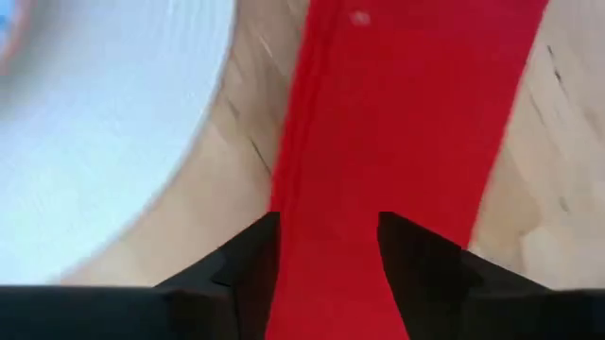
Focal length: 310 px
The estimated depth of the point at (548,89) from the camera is 17 centimeters.
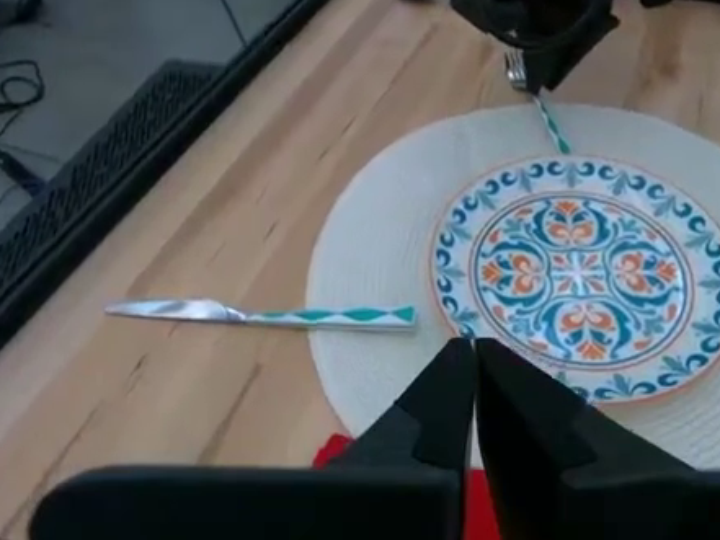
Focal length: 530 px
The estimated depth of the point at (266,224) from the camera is 44 centimeters.
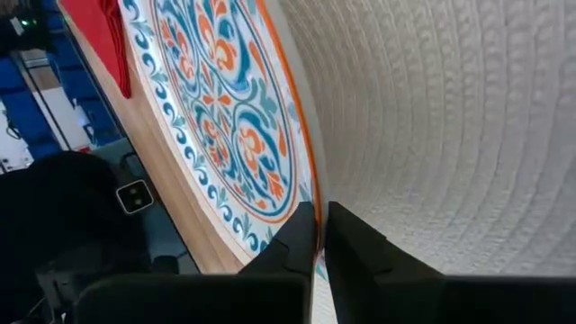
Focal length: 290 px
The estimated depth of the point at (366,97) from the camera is 11 centimeters.
